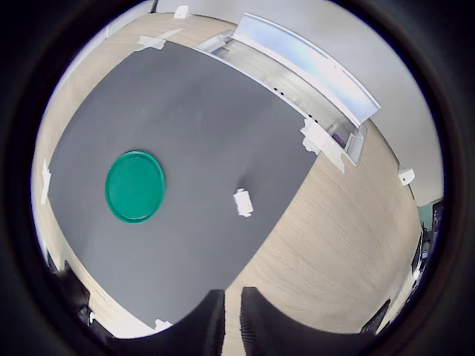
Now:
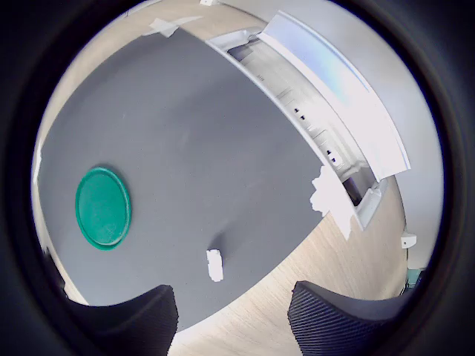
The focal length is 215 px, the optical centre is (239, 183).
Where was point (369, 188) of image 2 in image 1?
[351, 133]
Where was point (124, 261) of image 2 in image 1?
[162, 227]
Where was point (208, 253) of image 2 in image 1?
[235, 196]
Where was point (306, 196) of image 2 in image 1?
[298, 141]
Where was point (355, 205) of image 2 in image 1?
[343, 147]
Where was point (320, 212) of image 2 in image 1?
[313, 152]
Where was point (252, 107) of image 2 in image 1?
[242, 88]
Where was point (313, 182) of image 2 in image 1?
[301, 130]
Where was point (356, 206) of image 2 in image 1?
[344, 148]
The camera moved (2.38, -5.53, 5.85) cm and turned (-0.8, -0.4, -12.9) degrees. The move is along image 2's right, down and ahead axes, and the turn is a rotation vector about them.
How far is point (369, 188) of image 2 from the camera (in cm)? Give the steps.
Same point in image 1: (351, 133)
Lens distortion: too large to triangulate
Estimated depth ~ 26.0 cm
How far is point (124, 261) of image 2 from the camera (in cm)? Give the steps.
Same point in image 1: (162, 227)
Lens distortion: too large to triangulate
Estimated depth ~ 16.7 cm
